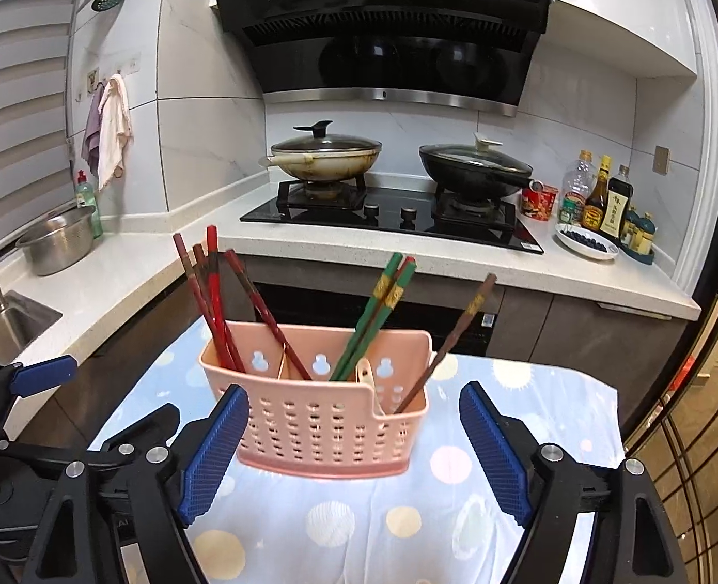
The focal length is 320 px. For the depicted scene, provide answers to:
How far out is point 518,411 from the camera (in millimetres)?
358

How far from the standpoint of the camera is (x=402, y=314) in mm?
711

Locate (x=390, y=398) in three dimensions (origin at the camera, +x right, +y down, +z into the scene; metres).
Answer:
(0.031, 0.106, 0.307)

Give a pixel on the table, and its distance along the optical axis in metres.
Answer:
[532, 402], 0.370 metres

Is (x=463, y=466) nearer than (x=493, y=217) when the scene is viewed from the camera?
Yes

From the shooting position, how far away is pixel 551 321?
63.4 cm

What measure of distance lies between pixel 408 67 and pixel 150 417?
106.2 cm

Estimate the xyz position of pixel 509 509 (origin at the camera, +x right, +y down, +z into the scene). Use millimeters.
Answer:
(43, 61, 68)

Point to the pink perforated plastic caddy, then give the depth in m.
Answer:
(324,417), 0.235 m

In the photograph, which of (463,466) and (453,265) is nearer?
(463,466)

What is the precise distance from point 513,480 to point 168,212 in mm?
867

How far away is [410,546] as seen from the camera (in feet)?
0.726

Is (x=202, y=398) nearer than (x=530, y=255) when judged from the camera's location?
Yes

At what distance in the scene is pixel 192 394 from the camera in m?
0.363

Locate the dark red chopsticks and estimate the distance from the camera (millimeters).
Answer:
(218, 310), 252 millimeters

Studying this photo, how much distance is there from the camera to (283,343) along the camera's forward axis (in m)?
0.271

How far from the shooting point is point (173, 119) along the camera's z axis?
0.630 metres

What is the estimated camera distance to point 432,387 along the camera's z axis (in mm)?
395

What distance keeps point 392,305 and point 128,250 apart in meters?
0.710

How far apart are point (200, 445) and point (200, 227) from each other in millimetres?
791
